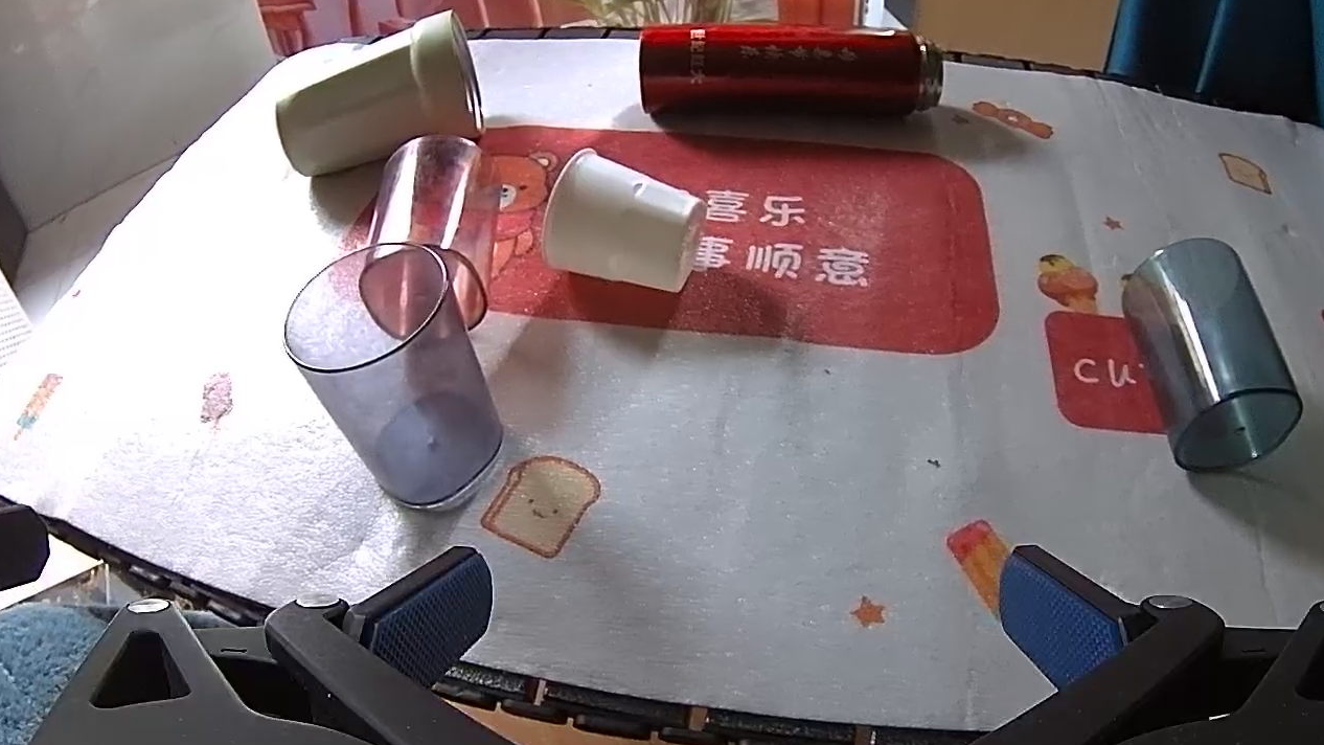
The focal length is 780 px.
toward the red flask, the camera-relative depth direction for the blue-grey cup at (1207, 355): farther
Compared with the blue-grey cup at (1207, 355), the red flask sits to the left in the photo.
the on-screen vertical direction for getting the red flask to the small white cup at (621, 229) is down
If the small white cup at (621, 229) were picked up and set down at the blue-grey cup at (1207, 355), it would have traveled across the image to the right.
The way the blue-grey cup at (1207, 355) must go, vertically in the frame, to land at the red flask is up.
